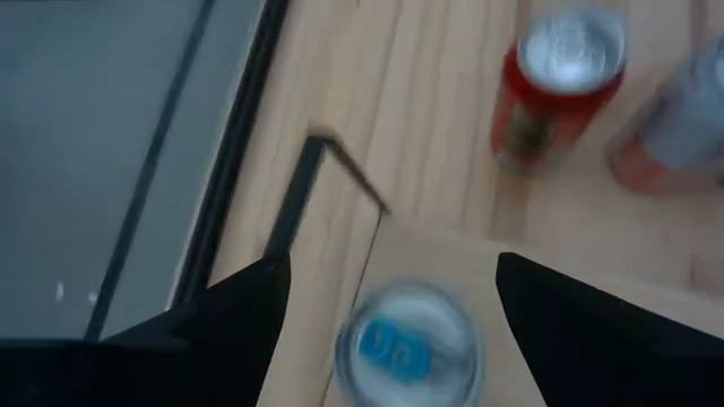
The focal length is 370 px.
If the frame were rotated by one half-turn, where would the red can at (563, 63) sit relative to the grey can at (408, 349), right or left?
left
Taking image rows numbered from the top, is the row of the red can at (563, 63) minus the row of the grey can at (408, 349) negative or positive?
negative
Hauling the grey can at (408, 349) over to the red can at (563, 63), which side of the grey can at (408, 349) is the trailing side, left or right?
left
First claim: the grey can at (408, 349) is nearer the camera than the red can at (563, 63). Second claim: the red can at (563, 63) is nearer the camera than the grey can at (408, 349). Which is false, the first claim or the second claim?
the second claim
